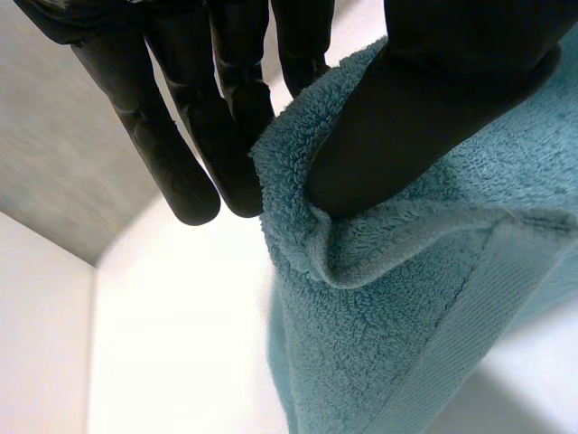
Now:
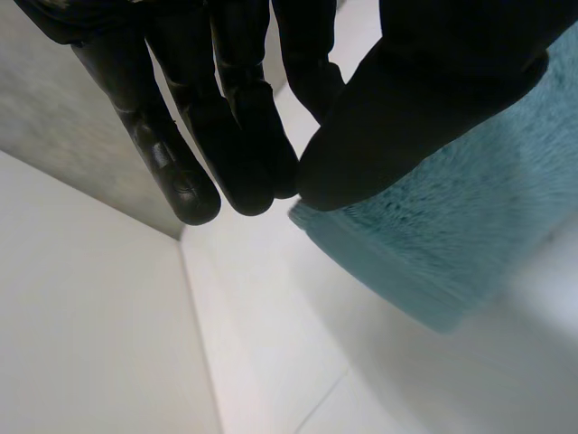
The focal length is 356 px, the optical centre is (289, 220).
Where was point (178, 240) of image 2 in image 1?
[94, 266]
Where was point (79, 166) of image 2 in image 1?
out of view
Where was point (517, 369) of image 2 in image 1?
out of view
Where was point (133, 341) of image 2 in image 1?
out of view
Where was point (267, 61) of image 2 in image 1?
hidden
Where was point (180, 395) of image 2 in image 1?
out of view
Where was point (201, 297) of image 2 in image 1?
[102, 339]
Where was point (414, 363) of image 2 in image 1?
out of view
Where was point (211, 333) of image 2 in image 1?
[102, 384]
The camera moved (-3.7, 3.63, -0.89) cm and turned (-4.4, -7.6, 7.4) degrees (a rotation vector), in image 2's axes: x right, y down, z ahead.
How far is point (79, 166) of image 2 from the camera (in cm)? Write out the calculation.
Same point in image 1: out of view, so can't triangulate
Depth by eye ~ 63.8 cm
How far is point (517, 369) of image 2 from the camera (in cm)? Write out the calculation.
Same point in image 1: out of view, so can't triangulate
Depth by eye ~ 19.4 cm
